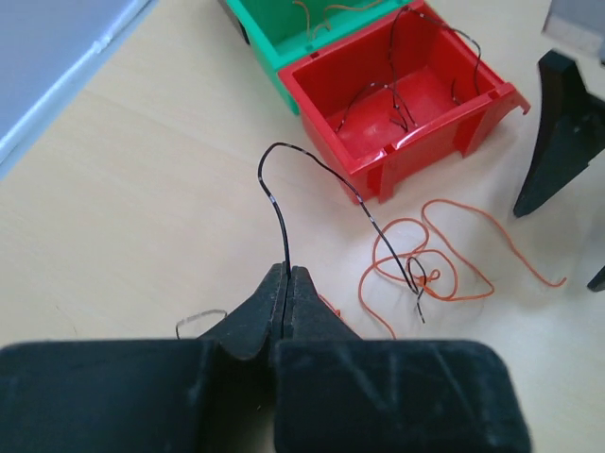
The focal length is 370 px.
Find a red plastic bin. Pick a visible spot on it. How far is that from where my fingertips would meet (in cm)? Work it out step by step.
Where the fingertips would meet: pixel (290, 272), depth ≈ 14.9 cm
Red plastic bin: pixel (444, 56), depth ≈ 34.7 cm
Forward = object depth − fingertip depth = 34.7 − 14.9 = 19.8 cm
Right of the fingertips ≈ 13.8 cm
Down from the fingertips ≈ -18.3 cm
Straight-line distance = √(forward² + right² + down²) = √(19.8² + 13.8² + (-18.3)²) = 30.3 cm
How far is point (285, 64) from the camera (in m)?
0.309
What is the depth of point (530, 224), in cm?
31.0
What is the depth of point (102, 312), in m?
0.332
